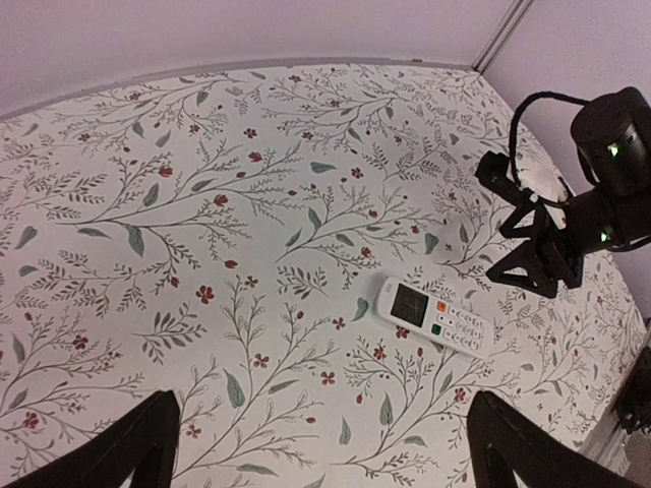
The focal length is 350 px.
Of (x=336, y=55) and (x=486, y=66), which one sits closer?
(x=336, y=55)

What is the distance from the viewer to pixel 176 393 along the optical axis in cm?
25.5

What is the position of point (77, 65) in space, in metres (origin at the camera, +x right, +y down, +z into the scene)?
(-0.343, -0.243, 0.361)

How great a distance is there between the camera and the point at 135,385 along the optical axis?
0.812 feet

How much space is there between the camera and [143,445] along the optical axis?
7.1cm

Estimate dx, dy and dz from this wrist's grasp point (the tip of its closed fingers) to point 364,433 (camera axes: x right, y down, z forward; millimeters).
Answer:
(38, 124, 188)

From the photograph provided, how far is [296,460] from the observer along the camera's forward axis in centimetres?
25.5

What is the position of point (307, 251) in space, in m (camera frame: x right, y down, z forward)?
(-0.015, 0.013, 0.356)

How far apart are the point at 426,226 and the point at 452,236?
0.04m

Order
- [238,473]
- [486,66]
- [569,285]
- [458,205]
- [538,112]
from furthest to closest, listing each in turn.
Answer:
1. [486,66]
2. [538,112]
3. [458,205]
4. [569,285]
5. [238,473]

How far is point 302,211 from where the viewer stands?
0.38 m

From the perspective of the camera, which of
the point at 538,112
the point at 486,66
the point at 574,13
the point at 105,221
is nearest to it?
the point at 105,221

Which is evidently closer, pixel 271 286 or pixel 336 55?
pixel 271 286

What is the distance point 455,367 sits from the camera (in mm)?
337

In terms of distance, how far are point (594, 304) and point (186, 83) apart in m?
0.72

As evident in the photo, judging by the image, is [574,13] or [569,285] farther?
[574,13]

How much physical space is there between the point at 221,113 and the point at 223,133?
3.9 centimetres

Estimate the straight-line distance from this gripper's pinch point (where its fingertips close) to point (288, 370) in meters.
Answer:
0.21

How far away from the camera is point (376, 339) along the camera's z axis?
33.0 cm

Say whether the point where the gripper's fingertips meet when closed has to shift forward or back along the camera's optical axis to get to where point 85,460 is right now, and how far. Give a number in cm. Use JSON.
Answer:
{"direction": "back", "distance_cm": 4.0}

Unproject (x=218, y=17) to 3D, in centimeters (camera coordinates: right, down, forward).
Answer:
(-15.0, -31.9, 41.6)

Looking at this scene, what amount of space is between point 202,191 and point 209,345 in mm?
163

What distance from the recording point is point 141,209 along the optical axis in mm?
325

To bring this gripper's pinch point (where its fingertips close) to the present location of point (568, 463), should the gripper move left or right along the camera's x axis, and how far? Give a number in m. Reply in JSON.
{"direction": "right", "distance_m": 0.052}

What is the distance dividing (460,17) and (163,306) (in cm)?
75.1

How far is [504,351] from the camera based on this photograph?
36.2 cm

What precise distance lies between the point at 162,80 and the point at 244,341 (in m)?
0.37
